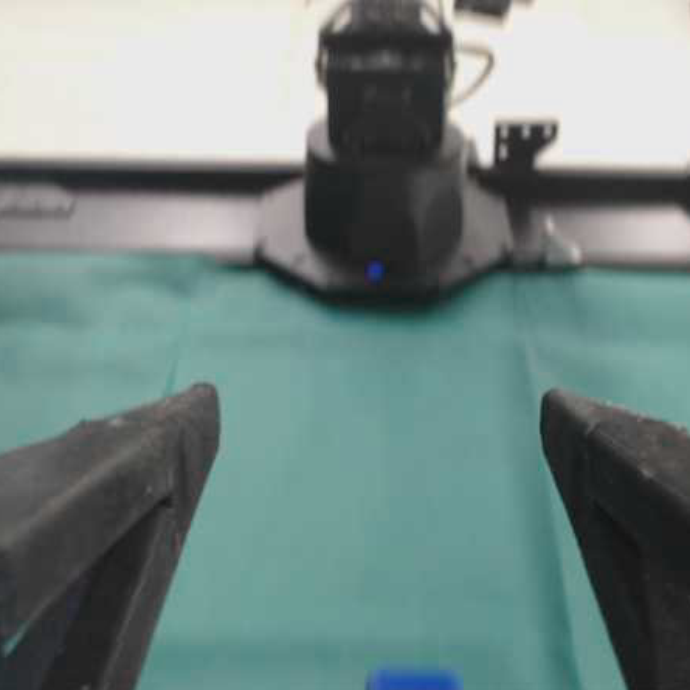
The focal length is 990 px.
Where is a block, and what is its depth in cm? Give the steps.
Position in the image: (413, 684)
Endpoints: (366, 684), (461, 684)
Size in the image = 461 − 366 = 95 px
Physical size ≈ 3.9 cm
Depth = focal length × physical size / size in the image = 990 × 3.9 / 95 = 40.6 cm
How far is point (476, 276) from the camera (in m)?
0.729
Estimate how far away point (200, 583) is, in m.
0.504
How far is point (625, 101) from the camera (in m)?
2.593
